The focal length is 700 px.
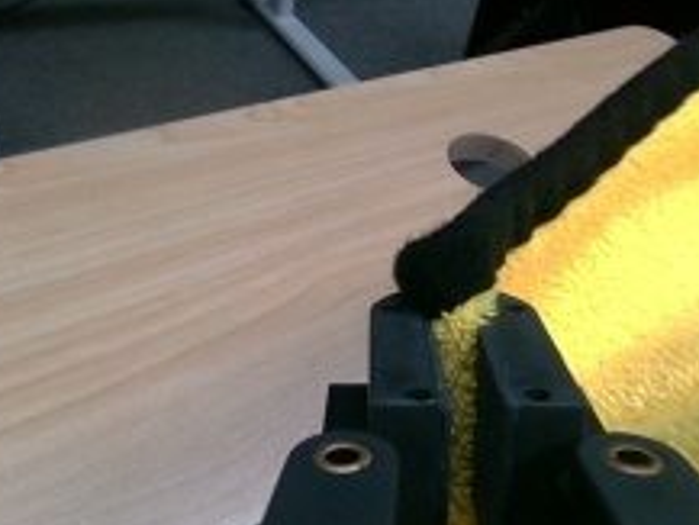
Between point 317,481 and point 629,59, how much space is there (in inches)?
19.26

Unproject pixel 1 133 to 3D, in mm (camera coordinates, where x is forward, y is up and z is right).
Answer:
(1255, 222, -604)

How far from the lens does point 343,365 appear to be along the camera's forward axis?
0.841ft

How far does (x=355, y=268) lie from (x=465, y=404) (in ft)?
0.665

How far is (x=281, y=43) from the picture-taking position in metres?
1.661

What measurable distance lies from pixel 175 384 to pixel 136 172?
0.113 m

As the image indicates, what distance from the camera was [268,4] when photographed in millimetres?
1688

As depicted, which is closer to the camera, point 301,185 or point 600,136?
point 600,136

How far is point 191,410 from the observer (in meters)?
0.232

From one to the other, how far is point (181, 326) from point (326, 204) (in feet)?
0.311

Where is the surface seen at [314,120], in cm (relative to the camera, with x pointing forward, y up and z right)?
(36.3, 7.1, -1.8)

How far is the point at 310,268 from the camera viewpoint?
0.288 meters

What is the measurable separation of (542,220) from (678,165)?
0.121 ft

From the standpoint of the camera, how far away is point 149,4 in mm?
1669

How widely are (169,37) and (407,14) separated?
667 mm

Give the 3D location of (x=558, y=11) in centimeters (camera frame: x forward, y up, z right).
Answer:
(129.2, 45.7, 38.3)

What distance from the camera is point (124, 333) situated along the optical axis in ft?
0.819

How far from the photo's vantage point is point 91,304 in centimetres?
25.6

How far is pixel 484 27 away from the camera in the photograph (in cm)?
138.8

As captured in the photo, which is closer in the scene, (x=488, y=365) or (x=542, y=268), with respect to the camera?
(x=488, y=365)

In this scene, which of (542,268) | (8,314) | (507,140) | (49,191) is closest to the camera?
(542,268)

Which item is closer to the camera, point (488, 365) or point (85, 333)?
point (488, 365)

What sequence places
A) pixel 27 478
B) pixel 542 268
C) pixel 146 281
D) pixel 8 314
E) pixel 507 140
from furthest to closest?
pixel 507 140, pixel 146 281, pixel 8 314, pixel 27 478, pixel 542 268
